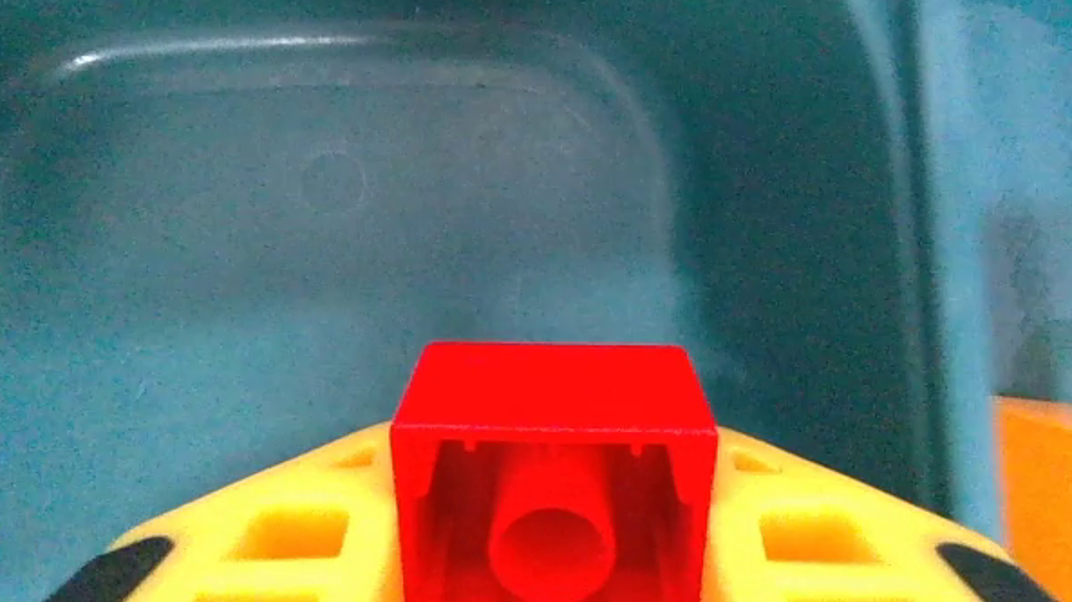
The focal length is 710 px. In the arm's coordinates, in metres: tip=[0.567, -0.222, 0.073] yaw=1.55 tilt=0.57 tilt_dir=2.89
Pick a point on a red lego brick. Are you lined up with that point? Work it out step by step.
Red lego brick: pixel (555, 463)
Spot straight below the gripper: (552, 466)
Error right in the picture: about -0.003 m
Error up in the picture: about 0.006 m
Picture right, in the arm's axes = (cos(yaw), sin(yaw)) = (cos(1.55), sin(1.55)) = (0.021, 1.000)
Picture up, in the arm's axes = (-sin(yaw), cos(yaw)) = (-1.000, 0.021)
Move = error right * picture right + error up * picture up = -0.003 * (0.021, 1.000) + 0.006 * (-1.000, 0.021) = (-0.006, -0.003) m
Target = tip + move = (0.567, -0.222) + (-0.006, -0.003) = (0.561, -0.225) m
Distance to move = sqrt((-0.006)^2 + (-0.003)^2) = 0.007 m
Lined up (within 0.02 m)? 0.007 < 0.02, so yes
